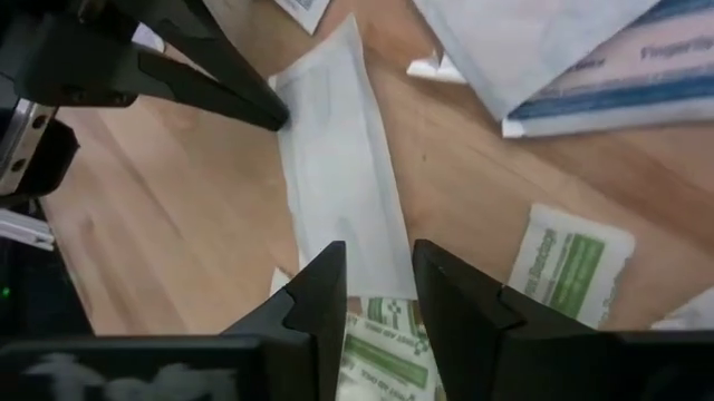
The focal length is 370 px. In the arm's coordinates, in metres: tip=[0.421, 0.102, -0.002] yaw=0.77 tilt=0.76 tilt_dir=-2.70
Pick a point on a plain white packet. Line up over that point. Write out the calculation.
Plain white packet: at (343, 196)
Where the gripper would land: (395, 259)
Error right in the picture ~ -0.022 m
Error up in the picture ~ 0.017 m
Picture right, in the arm's axes = (cos(yaw), sin(yaw)) = (cos(0.77), sin(0.77)) = (0.718, 0.696)
Picture up, in the arm's axes = (-sin(yaw), cos(yaw)) = (-0.696, 0.718)
Move = error right * picture right + error up * picture up = -0.022 * (0.718, 0.696) + 0.017 * (-0.696, 0.718) = (-0.028, -0.003) m
Target = tip + move = (0.421, 0.102) + (-0.028, -0.003) = (0.393, 0.099) m
Distance to move = sqrt((-0.028)**2 + (-0.003)**2) = 0.028 m
Lined up before the move (within 0.02 m)? 0.028 >= 0.02, so no
